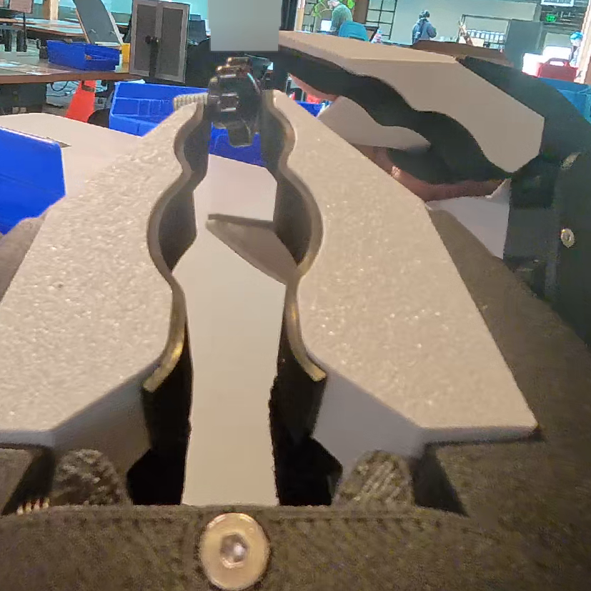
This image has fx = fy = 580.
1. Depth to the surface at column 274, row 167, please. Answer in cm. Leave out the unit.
13
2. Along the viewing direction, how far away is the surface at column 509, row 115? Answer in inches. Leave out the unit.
7
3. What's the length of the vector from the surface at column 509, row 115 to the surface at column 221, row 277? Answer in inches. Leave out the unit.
10
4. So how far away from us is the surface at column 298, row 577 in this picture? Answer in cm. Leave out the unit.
6
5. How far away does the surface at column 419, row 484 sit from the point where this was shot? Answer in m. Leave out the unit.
0.07
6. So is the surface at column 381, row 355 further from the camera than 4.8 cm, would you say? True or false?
True.
